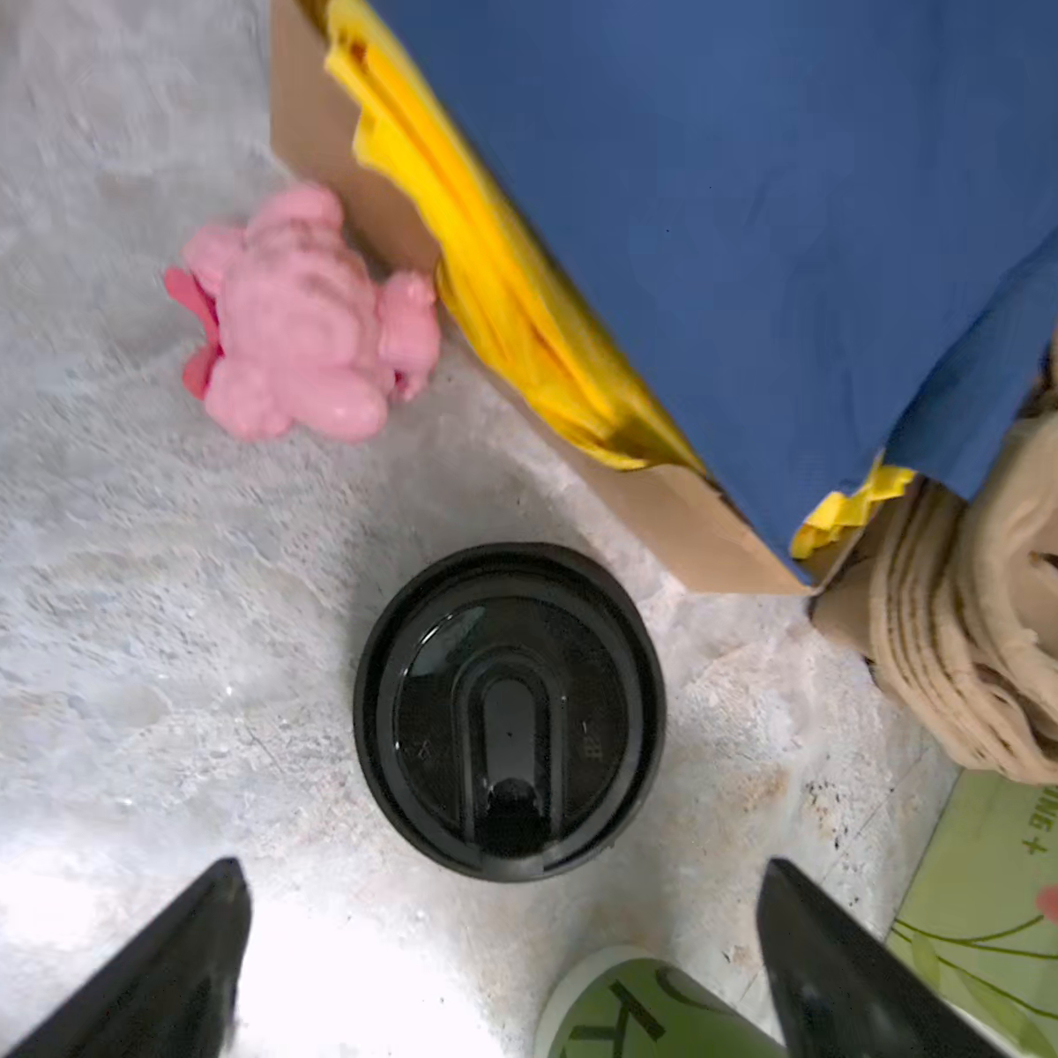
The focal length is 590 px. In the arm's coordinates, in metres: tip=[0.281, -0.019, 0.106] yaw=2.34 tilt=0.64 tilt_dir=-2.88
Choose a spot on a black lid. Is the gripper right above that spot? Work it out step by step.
Black lid: pixel (507, 707)
Spot straight below the gripper: (412, 775)
Error right in the picture ≈ 0.022 m
Error up in the picture ≈ 0.016 m
Picture right, in the arm's axes = (cos(yaw), sin(yaw)) = (cos(2.34), sin(2.34)) = (-0.696, 0.718)
Picture up, in the arm's axes = (-sin(yaw), cos(yaw)) = (-0.718, -0.696)
Move = error right × picture right + error up × picture up = 0.022 × (-0.696, 0.718) + 0.016 × (-0.718, -0.696) = (-0.027, 0.005) m
Target = tip + move = (0.281, -0.019) + (-0.027, 0.005) = (0.254, -0.014) m
Length of the move = √((-0.027)² + 0.005²) = 0.027 m
Lined up (within 0.02 m)? 0.027 ≥ 0.02, so no
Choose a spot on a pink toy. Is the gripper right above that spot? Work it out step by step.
Pink toy: pixel (318, 343)
Spot straight below the gripper: (412, 775)
Error right in the picture ≈ -0.026 m
Error up in the picture ≈ 0.101 m
Picture right, in the arm's axes = (cos(yaw), sin(yaw)) = (cos(2.34), sin(2.34)) = (-0.696, 0.718)
Picture up, in the arm's axes = (-sin(yaw), cos(yaw)) = (-0.718, -0.696)
Move = error right × picture right + error up × picture up = -0.026 × (-0.696, 0.718) + 0.101 × (-0.718, -0.696) = (-0.054, -0.089) m
Target = tip + move = (0.281, -0.019) + (-0.054, -0.089) = (0.227, -0.108) m
Length of the move = √((-0.054)² + (-0.089)²) = 0.104 m
Lined up (within 0.02 m)? 0.104 ≥ 0.02, so no
